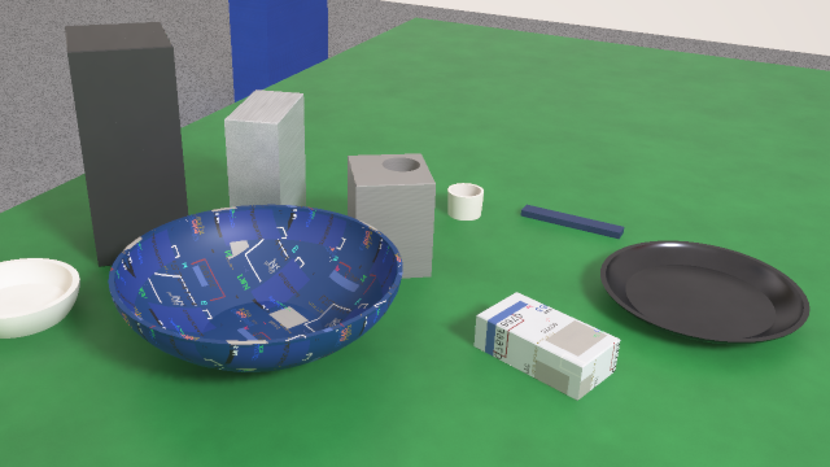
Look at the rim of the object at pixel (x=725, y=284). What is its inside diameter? 143 mm
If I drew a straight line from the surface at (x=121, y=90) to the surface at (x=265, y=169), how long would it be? 120 mm
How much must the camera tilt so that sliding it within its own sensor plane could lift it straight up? 26°
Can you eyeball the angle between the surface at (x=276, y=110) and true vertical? 89°
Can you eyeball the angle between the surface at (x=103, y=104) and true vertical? 0°
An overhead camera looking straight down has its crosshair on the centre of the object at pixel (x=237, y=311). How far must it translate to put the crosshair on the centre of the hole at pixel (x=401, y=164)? 156 mm
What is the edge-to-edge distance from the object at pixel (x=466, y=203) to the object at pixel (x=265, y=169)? 127 mm
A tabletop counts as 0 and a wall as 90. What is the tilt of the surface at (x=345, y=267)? 43°
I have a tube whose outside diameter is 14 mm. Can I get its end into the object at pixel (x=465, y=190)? yes
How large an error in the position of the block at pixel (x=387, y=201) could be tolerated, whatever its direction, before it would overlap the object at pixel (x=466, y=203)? 56 mm
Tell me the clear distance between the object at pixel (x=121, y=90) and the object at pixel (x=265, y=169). 33 mm
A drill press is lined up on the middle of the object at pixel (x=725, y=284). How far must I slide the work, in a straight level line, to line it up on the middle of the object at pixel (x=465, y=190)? 226 mm
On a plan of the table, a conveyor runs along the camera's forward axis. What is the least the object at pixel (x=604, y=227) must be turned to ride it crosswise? 27°
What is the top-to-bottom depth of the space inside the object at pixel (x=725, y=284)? 11 mm
